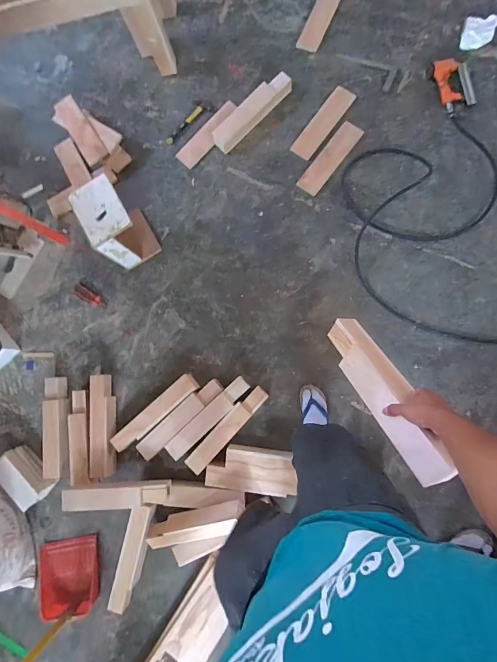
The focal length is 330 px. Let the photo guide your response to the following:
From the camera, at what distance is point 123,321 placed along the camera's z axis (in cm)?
157.0

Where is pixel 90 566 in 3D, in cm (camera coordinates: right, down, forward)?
(-72.2, 107.3, 149.6)

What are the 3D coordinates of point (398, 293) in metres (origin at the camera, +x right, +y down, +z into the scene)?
(0.704, -0.174, 1.543)

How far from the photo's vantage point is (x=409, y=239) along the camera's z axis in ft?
4.833

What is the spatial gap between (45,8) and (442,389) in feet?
8.470

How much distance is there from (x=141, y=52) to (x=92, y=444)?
1.881m

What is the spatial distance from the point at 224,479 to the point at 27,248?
1.452 meters

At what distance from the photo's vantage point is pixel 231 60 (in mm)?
1660

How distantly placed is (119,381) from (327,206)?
124.6 cm

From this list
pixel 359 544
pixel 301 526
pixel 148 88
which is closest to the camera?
pixel 359 544

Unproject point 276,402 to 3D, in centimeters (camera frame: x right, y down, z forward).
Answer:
(12.1, 31.0, 142.3)

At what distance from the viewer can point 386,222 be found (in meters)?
1.475

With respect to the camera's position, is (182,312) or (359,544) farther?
(182,312)

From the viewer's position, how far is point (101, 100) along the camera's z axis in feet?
5.430

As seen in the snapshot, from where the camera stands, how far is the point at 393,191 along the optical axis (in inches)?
56.39

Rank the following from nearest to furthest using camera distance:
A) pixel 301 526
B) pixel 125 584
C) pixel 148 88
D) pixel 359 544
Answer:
1. pixel 359 544
2. pixel 301 526
3. pixel 125 584
4. pixel 148 88

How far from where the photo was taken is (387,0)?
5.342 feet

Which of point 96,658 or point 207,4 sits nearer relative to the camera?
point 96,658

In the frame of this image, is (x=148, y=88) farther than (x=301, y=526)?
Yes

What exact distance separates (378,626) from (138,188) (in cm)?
175.7

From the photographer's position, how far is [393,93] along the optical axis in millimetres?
1560

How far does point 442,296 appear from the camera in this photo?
145.7cm

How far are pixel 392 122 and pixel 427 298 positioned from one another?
2.766 feet
